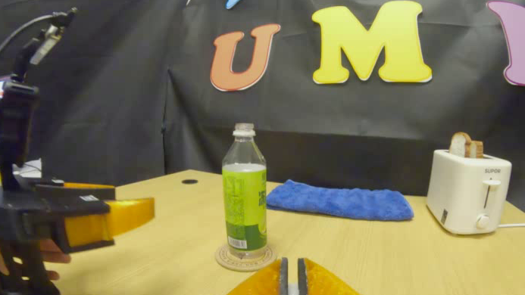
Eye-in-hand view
<question>Find the true width of the bottle.</question>
<answer>Roughly 2.1 in.</answer>
<question>How far does the camera sit from the bottle?</question>
<answer>Roughly 11.5 in.</answer>
<question>the coaster or the blue cloth nearer to camera</question>
<answer>The coaster.</answer>
